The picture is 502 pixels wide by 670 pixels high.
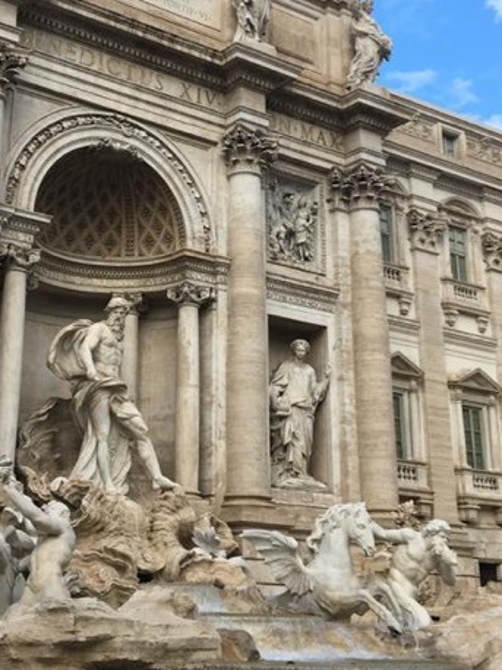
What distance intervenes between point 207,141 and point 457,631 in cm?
1015

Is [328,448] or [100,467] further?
[328,448]

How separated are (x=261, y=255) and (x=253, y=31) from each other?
4820 mm

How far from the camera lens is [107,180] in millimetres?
20784

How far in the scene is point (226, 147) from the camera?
21127 millimetres

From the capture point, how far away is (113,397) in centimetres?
1822

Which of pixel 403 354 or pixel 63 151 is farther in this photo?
pixel 403 354

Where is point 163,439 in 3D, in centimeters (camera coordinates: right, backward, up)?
(-169, -2067, -199)

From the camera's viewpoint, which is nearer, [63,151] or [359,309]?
[63,151]

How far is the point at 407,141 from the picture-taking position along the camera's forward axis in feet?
88.0

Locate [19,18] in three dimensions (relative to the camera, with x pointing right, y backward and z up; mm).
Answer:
(-4157, -18524, 5695)

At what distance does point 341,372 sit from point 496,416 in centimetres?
605

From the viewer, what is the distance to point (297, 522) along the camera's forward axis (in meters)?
20.4

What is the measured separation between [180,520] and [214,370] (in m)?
3.60

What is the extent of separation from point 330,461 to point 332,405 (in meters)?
1.12

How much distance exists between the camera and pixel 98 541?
642 inches

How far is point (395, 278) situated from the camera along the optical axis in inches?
1005

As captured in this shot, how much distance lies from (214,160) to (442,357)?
7867mm

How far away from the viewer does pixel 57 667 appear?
1079 cm

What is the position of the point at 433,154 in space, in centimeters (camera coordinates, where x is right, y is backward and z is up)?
(465, -2714, 460)

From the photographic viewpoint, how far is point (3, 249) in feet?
58.1
